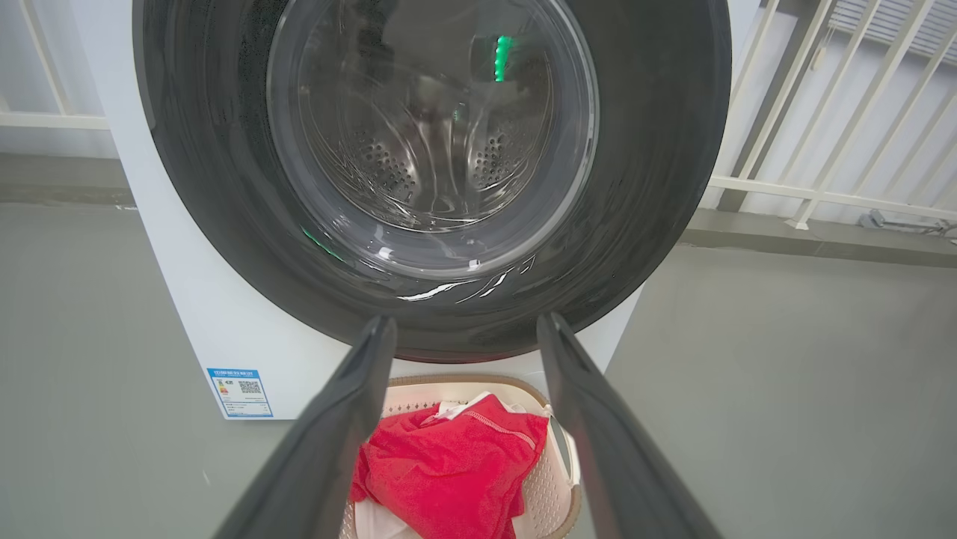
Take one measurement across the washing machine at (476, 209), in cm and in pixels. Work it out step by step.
Actual size ≈ 52.9 cm
Edges: (138, 209), (693, 209)
Size in the image = 693 - 138 = 555 px
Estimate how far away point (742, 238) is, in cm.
132.3
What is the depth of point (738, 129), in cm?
128.0
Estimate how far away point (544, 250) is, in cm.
40.0
